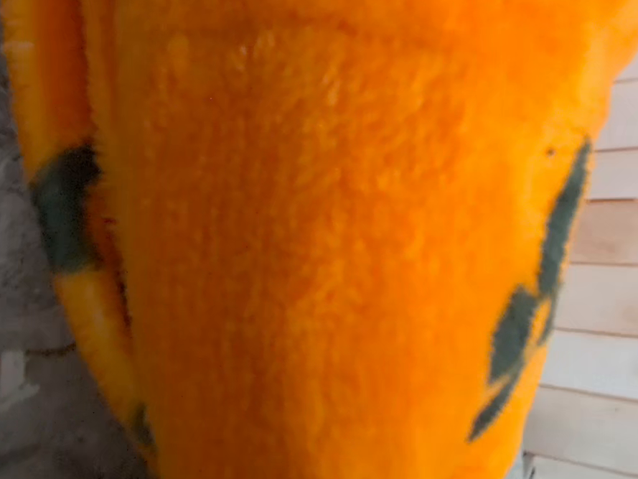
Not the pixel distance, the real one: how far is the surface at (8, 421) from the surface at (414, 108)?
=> The real-world distance between the surface at (8, 421) and the surface at (414, 108) is approximately 3.6 in.
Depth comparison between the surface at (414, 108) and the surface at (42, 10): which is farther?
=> In this photo, of the surface at (414, 108) and the surface at (42, 10), the more distant one is the surface at (42, 10).
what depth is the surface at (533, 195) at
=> From the viewpoint of this photo, the surface at (533, 195) is 2.4 in away.
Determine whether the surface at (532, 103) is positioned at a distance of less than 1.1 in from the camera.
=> No
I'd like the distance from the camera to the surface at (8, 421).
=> Seen from the camera, the surface at (8, 421) lies at a depth of 3.7 in.
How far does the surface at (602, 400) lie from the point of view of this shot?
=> The surface at (602, 400) is at a depth of 21.6 in.
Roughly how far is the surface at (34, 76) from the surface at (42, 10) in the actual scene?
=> As the crow flies, the surface at (34, 76) to the surface at (42, 10) is 0.4 in.
